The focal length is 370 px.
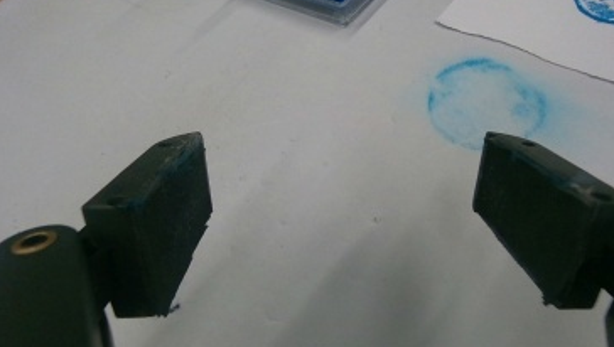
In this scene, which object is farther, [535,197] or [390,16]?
[390,16]

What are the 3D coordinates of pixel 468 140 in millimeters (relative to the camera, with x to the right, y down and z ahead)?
(64, -13, 141)

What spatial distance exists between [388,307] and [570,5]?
16.1 cm

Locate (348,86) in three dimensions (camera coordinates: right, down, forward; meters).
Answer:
(0.020, -0.041, 0.172)

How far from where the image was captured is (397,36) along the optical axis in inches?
7.14

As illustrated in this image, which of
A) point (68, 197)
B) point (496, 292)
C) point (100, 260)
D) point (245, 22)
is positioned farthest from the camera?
point (245, 22)

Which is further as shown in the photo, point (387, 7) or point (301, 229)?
point (387, 7)

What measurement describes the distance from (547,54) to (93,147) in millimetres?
223

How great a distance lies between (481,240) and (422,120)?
0.182ft

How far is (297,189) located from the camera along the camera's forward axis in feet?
0.493

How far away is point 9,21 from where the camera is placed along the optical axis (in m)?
0.303

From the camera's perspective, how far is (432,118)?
5.94 inches

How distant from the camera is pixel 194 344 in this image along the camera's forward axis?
0.420ft

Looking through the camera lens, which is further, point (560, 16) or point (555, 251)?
point (560, 16)

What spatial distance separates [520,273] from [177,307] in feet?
0.392

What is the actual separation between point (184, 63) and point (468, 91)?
155 mm

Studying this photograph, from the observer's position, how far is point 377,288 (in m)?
0.121

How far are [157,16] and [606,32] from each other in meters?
0.253

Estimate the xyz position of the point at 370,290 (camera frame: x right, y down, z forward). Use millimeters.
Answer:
(22, 40, 122)

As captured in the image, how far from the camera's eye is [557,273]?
73 mm

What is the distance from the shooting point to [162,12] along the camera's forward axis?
25.1 cm

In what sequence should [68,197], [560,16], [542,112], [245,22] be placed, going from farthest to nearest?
[245,22]
[68,197]
[560,16]
[542,112]

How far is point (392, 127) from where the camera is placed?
154 millimetres
